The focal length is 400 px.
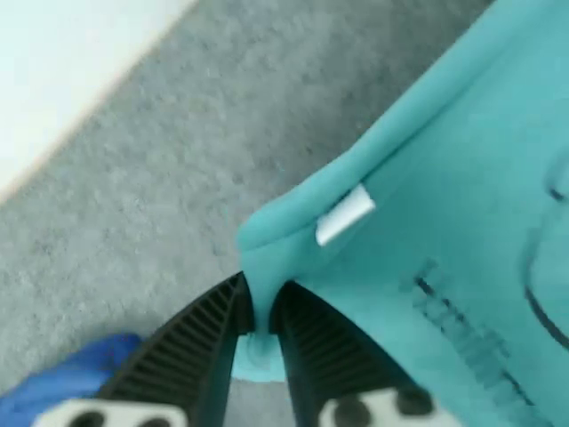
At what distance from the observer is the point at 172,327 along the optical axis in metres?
0.103

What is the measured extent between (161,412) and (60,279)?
0.195 m

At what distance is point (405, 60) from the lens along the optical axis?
184 mm

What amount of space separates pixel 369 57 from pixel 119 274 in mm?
173

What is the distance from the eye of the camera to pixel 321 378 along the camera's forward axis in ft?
0.287

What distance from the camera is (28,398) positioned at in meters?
0.208

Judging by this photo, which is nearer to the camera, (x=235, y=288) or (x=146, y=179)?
(x=235, y=288)

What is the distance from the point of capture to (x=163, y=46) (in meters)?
0.225

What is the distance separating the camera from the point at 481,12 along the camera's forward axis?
6.90 inches

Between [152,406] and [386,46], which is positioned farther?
[386,46]

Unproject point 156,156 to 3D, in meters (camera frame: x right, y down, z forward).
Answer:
(-0.070, -0.032, 0.222)

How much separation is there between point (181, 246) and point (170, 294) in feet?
0.085

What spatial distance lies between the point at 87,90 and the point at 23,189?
0.244 feet

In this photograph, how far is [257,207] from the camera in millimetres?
202

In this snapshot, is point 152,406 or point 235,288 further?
point 235,288

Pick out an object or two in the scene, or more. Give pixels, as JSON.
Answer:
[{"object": "small white sewn label", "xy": [346, 214]}]

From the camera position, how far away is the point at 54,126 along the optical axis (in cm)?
24.4

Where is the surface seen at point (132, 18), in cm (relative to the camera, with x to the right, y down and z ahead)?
(-8.4, -10.9, 22.4)
